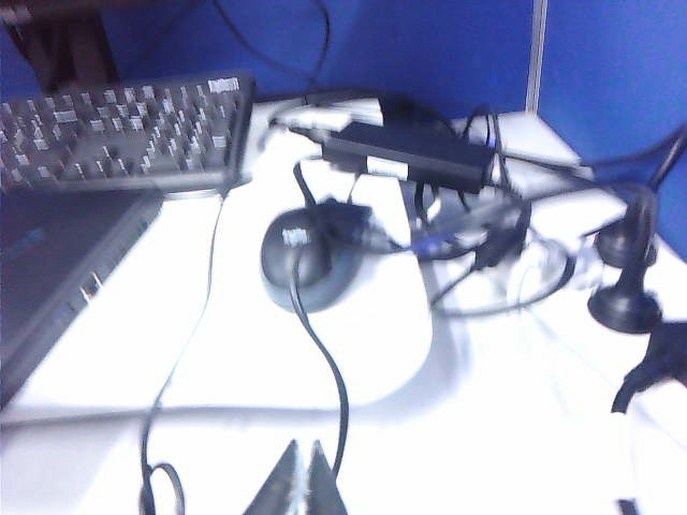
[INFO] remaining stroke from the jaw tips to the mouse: 15.3 cm
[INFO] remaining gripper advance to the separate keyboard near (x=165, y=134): 36.0 cm
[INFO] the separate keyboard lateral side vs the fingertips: Left
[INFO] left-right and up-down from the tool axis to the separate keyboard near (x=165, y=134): 16.1 cm left, 5.3 cm down
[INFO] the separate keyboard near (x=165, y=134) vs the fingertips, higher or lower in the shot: Higher
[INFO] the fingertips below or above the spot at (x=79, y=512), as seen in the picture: Above
